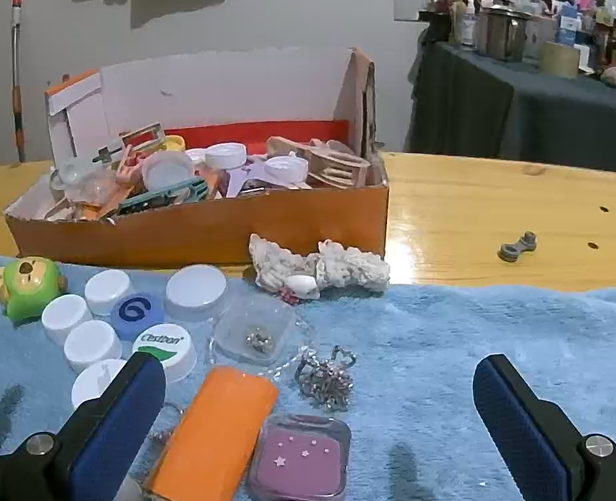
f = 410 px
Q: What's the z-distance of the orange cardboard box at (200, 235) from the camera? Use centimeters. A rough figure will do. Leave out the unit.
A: 25
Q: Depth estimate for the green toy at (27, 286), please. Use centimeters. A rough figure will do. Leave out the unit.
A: 21
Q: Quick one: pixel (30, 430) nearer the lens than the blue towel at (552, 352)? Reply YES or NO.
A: YES.
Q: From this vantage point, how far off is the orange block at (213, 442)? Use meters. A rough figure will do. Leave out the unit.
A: 0.15
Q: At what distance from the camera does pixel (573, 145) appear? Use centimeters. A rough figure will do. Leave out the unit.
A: 59
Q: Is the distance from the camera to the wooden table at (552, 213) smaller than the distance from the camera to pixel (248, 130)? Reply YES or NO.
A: YES.
